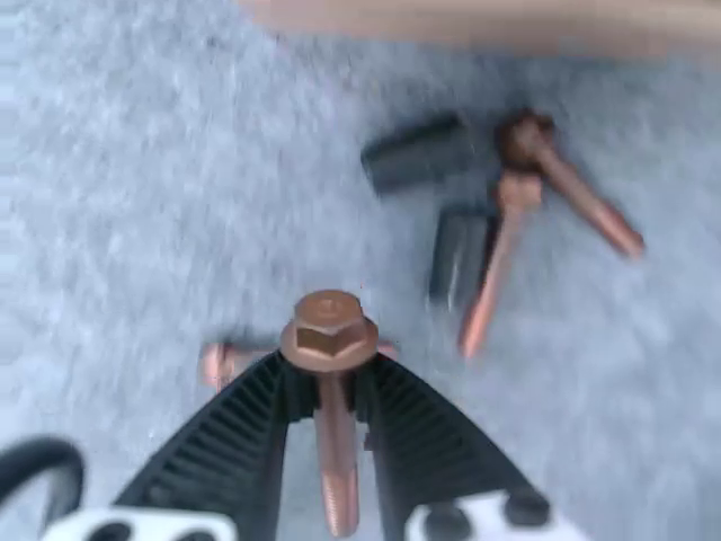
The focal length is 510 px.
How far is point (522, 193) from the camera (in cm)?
17.3
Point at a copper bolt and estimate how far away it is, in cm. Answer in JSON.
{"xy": [519, 188], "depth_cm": 17.3}
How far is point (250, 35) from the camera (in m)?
0.16
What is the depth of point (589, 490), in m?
0.24
